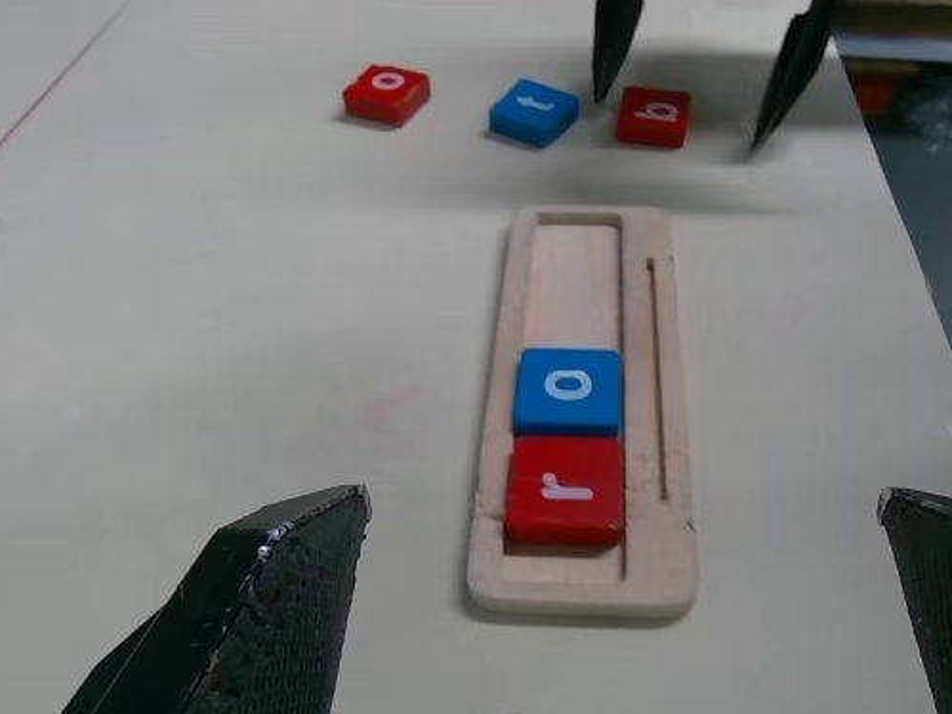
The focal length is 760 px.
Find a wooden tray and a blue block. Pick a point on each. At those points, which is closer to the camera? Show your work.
Wooden tray: at (588, 283), depth ≈ 26.1 cm
Blue block: at (567, 390), depth ≈ 22.1 cm
Depths: 22.1 < 26.1
Closer: blue block
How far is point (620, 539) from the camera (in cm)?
19.7
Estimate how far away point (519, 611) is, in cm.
18.7
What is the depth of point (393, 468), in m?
0.21
